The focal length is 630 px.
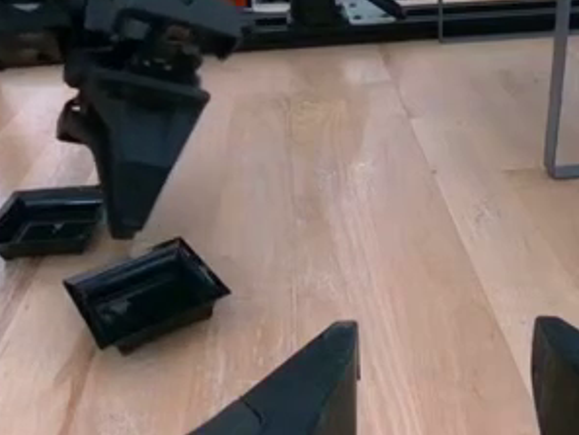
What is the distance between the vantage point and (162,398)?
0.274m

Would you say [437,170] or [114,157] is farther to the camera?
[437,170]

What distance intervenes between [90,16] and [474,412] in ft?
0.860

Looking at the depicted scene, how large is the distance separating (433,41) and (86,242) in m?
0.445

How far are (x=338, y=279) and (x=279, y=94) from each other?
28.0cm

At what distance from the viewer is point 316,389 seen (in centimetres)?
7.6

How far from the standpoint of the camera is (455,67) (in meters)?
0.595

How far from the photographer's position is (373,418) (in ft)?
0.823

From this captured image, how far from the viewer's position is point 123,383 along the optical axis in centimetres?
28.4

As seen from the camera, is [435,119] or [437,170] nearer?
[437,170]

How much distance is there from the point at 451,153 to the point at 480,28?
28.8 cm

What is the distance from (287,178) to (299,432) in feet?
1.218

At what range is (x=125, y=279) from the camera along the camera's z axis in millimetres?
323

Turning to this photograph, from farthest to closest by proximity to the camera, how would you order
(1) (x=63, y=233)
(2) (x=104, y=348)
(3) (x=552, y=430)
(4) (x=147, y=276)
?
1. (1) (x=63, y=233)
2. (4) (x=147, y=276)
3. (2) (x=104, y=348)
4. (3) (x=552, y=430)

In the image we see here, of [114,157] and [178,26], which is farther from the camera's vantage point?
[114,157]

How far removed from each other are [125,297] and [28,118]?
12.31 inches

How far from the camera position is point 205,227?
0.389m

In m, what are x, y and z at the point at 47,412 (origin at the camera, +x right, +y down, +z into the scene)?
(-0.099, 0.081, 0.275)

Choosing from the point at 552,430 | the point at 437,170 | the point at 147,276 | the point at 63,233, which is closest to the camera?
the point at 552,430

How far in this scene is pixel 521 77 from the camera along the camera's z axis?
0.561m

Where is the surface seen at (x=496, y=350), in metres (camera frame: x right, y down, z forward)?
(0.093, 0.060, 0.274)

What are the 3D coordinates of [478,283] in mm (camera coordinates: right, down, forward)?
(98, 34, 315)

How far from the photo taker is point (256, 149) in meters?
0.478
